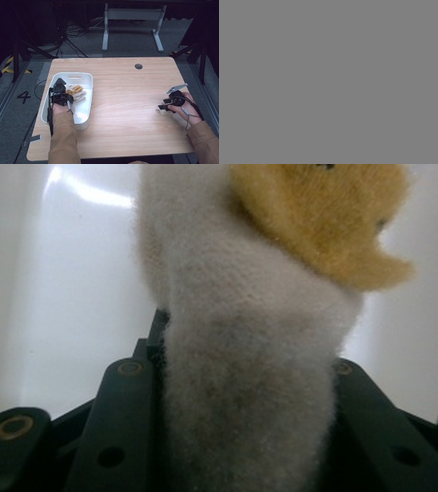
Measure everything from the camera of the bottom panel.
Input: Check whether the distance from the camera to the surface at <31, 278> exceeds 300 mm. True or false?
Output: False
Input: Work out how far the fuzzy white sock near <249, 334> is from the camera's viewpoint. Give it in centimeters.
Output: ~6.3 cm
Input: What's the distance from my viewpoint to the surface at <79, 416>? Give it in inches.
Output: ~2.8 in
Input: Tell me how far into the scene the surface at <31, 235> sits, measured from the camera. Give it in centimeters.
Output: ~13.3 cm
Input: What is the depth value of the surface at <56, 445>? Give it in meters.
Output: ~0.063 m
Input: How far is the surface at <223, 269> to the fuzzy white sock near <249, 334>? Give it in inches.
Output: ~0.6 in
